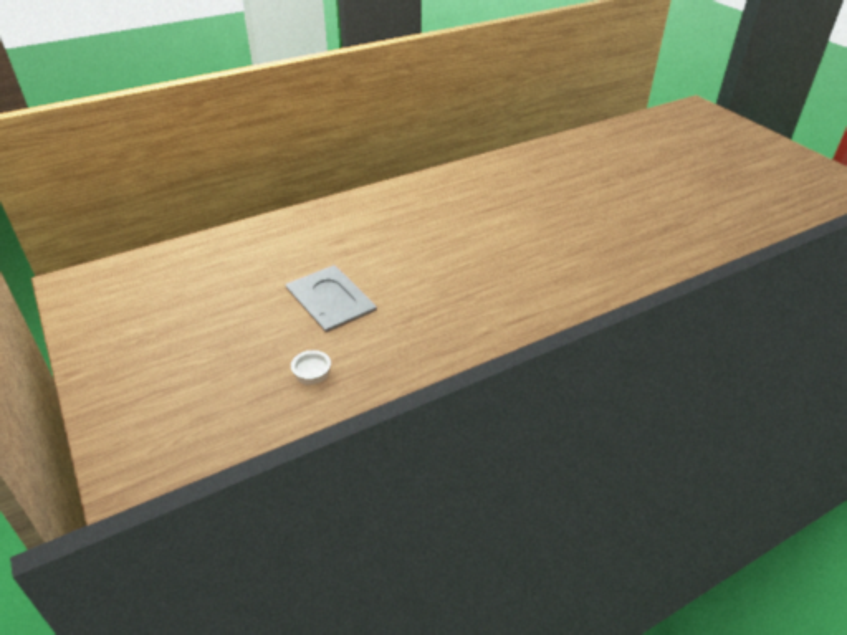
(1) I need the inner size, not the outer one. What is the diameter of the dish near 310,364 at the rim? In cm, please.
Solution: 5.3
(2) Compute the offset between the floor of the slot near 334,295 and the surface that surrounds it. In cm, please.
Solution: 0.7
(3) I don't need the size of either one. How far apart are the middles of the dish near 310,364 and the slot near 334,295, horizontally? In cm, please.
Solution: 18.6
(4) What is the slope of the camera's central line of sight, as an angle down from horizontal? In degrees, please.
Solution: 41
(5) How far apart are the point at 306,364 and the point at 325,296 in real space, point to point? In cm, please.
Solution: 17.7
